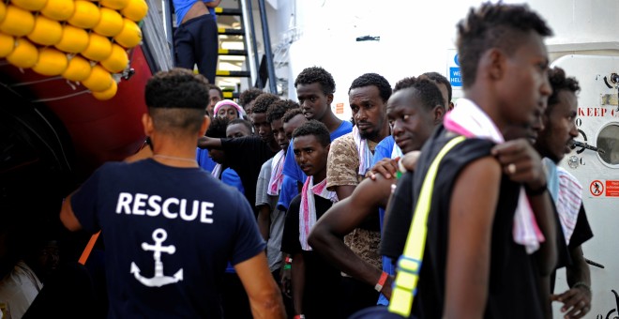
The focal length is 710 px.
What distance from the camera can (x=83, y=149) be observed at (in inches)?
135

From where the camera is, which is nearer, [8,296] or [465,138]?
[465,138]

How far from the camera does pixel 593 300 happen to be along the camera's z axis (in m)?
6.18

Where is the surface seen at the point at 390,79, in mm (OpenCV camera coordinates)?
(826, -816, 7266)

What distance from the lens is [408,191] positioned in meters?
2.44

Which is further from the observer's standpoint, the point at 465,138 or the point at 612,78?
the point at 612,78

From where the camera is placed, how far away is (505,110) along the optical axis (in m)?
2.04

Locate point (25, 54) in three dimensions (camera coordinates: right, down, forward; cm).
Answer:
(-106, -39, 266)

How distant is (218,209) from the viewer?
111 inches

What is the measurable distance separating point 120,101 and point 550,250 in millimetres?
1989

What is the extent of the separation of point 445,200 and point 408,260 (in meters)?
0.22

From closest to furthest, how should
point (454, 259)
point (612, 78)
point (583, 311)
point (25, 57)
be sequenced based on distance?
point (454, 259), point (25, 57), point (583, 311), point (612, 78)

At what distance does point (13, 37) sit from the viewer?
8.65 feet

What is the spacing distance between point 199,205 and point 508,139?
4.16 feet

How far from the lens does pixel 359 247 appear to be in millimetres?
3881

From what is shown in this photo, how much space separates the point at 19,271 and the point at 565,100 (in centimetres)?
357

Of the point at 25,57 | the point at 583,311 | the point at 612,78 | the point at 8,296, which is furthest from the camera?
the point at 612,78

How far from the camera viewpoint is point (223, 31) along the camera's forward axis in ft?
35.4

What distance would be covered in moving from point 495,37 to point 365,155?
7.35 ft

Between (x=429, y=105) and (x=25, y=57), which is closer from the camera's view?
(x=25, y=57)

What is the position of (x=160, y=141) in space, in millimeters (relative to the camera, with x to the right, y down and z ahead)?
(-612, -75, 2938)

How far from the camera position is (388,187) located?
3.25m

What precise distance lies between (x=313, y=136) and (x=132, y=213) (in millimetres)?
2013
